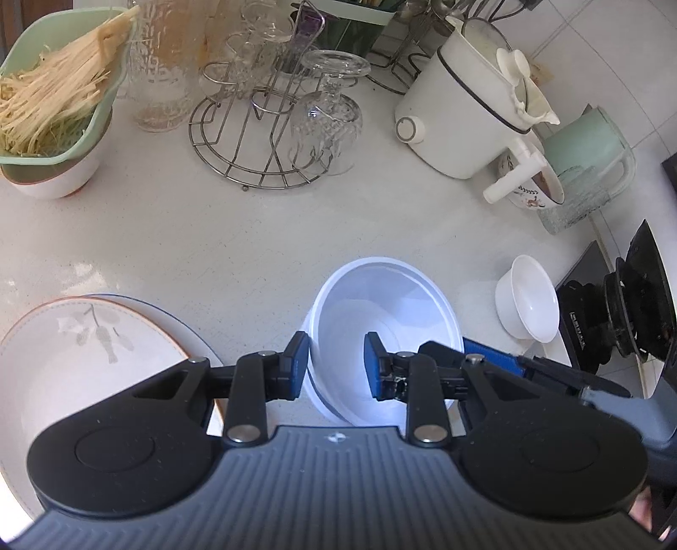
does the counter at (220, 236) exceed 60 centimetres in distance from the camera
Nope.
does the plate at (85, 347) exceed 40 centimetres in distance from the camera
Nope.
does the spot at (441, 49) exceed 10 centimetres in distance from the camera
Yep.
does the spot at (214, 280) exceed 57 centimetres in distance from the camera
Nope.
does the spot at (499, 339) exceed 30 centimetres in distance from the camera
Yep.
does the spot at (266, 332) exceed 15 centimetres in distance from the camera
Yep.
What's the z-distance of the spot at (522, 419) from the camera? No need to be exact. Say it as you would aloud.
Six centimetres.
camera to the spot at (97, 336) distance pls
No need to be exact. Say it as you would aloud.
Seventeen centimetres.
